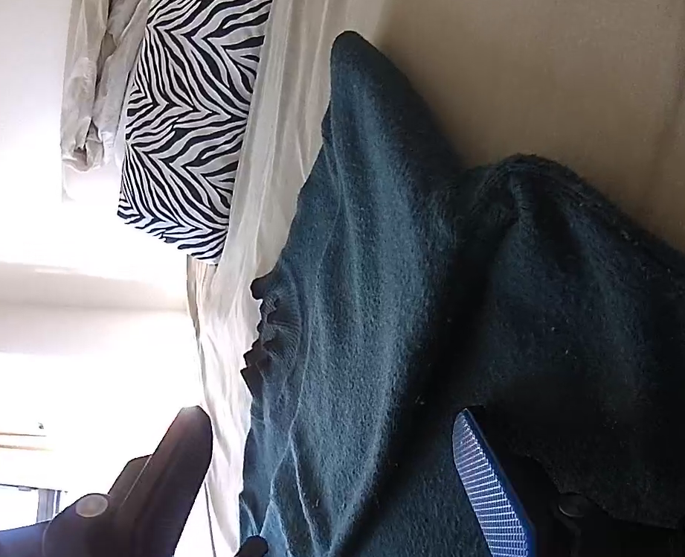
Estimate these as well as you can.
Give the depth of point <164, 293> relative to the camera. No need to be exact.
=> approximately 233 cm
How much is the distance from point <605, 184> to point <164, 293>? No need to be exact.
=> approximately 246 cm
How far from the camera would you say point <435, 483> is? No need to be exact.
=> approximately 15 cm
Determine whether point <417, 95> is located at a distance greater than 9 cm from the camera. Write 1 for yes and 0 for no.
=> 1
